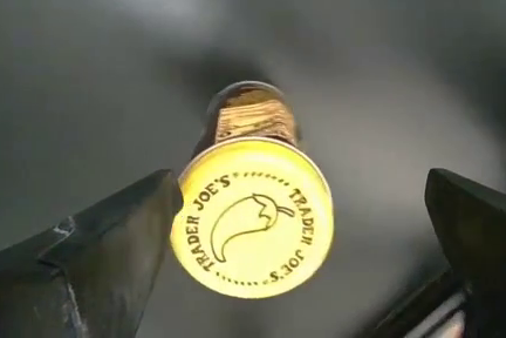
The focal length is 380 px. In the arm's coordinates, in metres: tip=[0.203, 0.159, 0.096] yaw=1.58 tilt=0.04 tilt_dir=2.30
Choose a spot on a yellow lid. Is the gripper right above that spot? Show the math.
Yellow lid: pixel (250, 223)
Going straight down, the gripper lands at: (309, 189)
Gap right in the picture ≈ -0.017 m
Gap up in the picture ≈ -0.007 m
Picture right, in the arm's axes = (cos(yaw), sin(yaw)) = (cos(1.58), sin(1.58)) = (-0.009, 1.000)
Picture up, in the arm's axes = (-sin(yaw), cos(yaw)) = (-1.000, -0.009)
Move = gap right × picture right + gap up × picture up = -0.017 × (-0.009, 1.000) + (-0.007) × (-1.000, -0.009) = (0.007, -0.017) m
New position = tip + move = (0.203, 0.159) + (0.007, -0.017) = (0.210, 0.142) m
Distance to move = √(0.007² + (-0.017)²) = 0.018 m
Lined up (within 0.02 m)? 0.018 < 0.02, so yes
